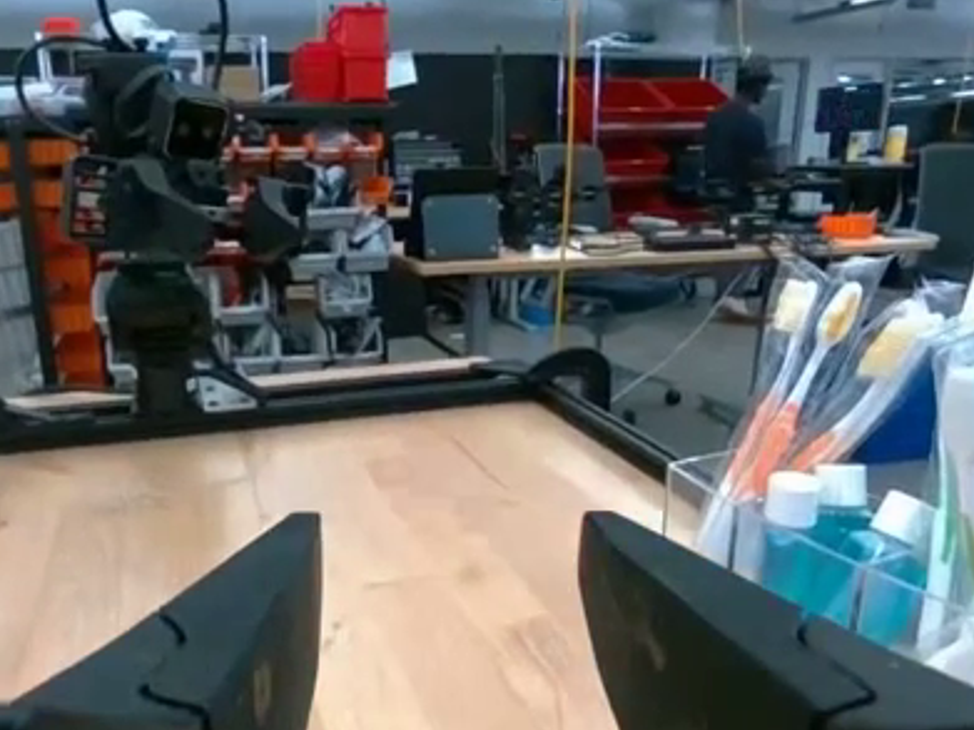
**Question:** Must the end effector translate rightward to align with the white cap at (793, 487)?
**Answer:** Yes.

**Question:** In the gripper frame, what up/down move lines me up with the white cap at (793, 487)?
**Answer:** Down by 10.9 cm.

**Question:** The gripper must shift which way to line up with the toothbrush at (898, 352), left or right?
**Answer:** Right.

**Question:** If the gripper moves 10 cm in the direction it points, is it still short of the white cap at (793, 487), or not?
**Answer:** Yes.

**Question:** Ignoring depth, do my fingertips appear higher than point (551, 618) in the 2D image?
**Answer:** Yes.

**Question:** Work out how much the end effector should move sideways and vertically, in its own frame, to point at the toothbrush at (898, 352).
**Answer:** Right by 22.4 cm; down by 4.7 cm.

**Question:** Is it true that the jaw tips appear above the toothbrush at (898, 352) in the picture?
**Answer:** No.

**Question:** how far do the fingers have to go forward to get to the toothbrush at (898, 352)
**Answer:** About 24.7 cm.

